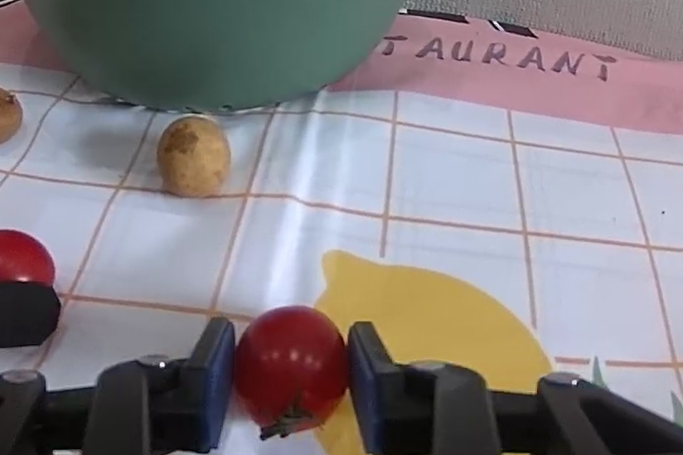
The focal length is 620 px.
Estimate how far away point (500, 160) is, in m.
0.227
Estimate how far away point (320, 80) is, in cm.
23.7
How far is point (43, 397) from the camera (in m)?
0.084
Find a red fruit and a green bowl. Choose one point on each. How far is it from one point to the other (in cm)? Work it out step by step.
Red fruit: at (290, 363), depth ~ 12.7 cm
Green bowl: at (267, 22), depth ~ 20.1 cm
Difference in the image plane ~ 9.1 cm
Depth difference = 20.1 - 12.7 = 7.4 cm
Distance = sqrt(difference in the image plane**2 + depth difference**2) = sqrt(9.1**2 + 7.4**2) = 11.7 cm
